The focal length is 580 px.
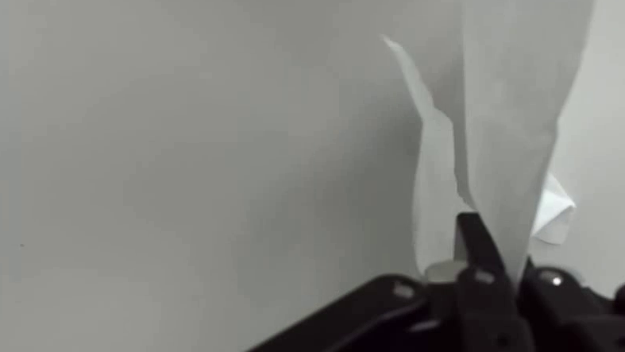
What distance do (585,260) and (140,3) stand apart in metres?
0.302

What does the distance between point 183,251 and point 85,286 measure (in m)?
0.101

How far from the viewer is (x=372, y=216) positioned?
355 millimetres

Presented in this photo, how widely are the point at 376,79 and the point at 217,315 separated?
0.211 meters

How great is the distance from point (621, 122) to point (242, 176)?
0.226 meters

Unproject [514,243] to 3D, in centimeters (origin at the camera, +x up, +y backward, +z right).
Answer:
(-1.7, -14.2, 5.1)

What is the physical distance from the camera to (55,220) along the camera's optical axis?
454mm

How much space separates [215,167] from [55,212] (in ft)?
0.475

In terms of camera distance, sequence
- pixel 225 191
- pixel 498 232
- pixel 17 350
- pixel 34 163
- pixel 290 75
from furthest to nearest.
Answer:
pixel 17 350 → pixel 34 163 → pixel 225 191 → pixel 290 75 → pixel 498 232

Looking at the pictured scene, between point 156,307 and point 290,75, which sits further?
point 156,307

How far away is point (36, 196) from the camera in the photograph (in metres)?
0.453

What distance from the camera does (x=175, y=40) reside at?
0.367 meters

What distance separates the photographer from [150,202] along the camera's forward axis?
415mm

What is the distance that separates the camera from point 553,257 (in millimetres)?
321

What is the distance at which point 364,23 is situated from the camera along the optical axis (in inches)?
12.57

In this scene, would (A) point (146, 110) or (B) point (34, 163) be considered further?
(B) point (34, 163)

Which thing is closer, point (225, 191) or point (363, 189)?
point (363, 189)

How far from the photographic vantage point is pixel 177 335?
44.8 cm

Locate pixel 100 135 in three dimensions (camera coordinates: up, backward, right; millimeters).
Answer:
(27, -413, -141)

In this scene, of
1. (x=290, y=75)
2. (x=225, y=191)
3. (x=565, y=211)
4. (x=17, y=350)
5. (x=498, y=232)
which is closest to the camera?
(x=498, y=232)

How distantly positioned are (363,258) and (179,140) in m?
0.141

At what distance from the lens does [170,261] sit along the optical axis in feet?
1.399

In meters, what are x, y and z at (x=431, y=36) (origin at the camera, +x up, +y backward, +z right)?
(0.075, -0.307, 0.064)
